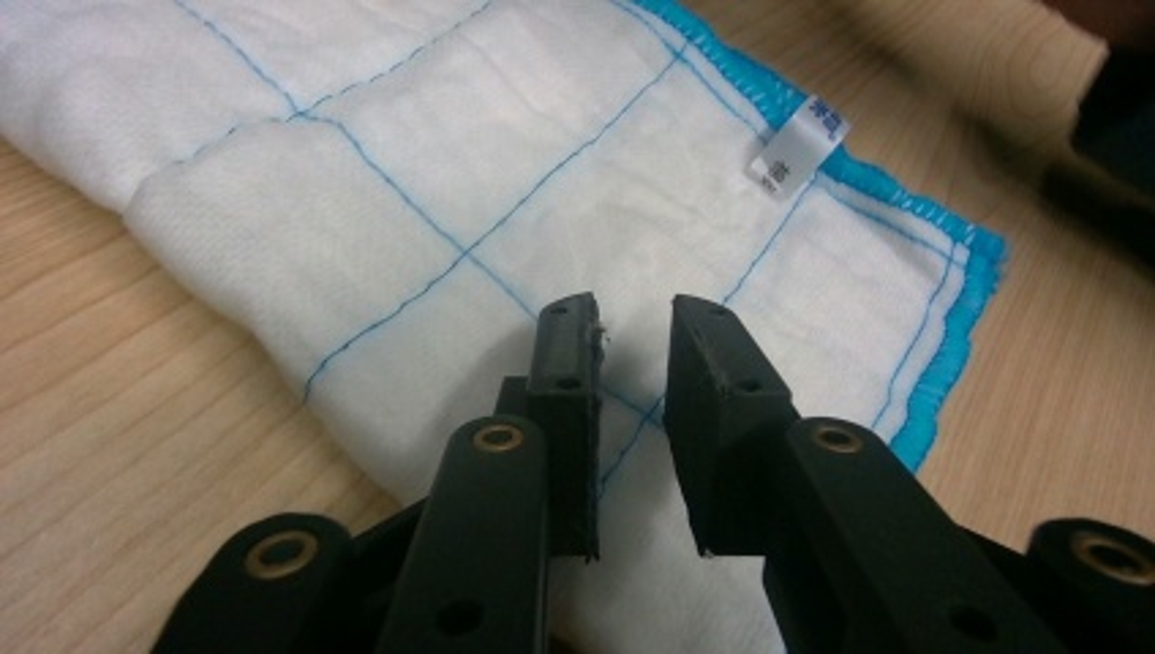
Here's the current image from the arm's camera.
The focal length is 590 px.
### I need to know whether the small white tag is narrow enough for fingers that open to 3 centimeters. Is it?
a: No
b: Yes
b

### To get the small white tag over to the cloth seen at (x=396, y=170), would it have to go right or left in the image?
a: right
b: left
b

